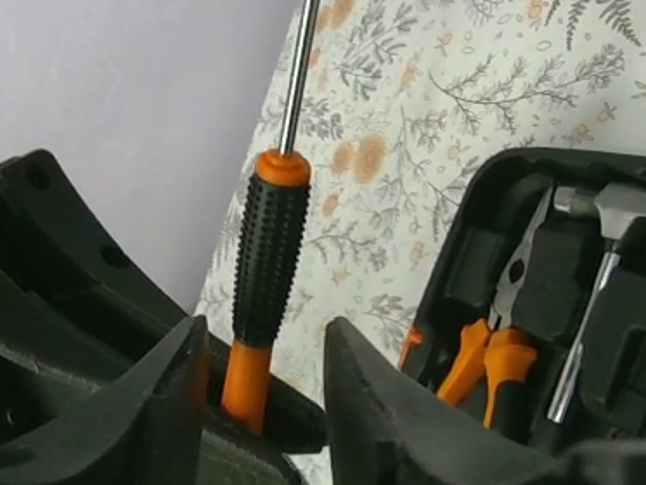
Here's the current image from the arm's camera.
### Which side of the slim orange-and-black screwdriver at (x=274, y=215), right or left as the camera sees it, would you poke so that it slides closer to the pliers at (x=494, y=352)?
Left.

### If a divider is placed between the pliers at (x=494, y=352) and the slim orange-and-black screwdriver at (x=274, y=215), on which side of it in the image does the slim orange-and-black screwdriver at (x=274, y=215) end up, left or right?
Left.

### In a camera coordinate system whose z axis points into the scene, would the pliers at (x=494, y=352) sit at a higher z than the slim orange-and-black screwdriver at (x=274, y=215)?
Yes.

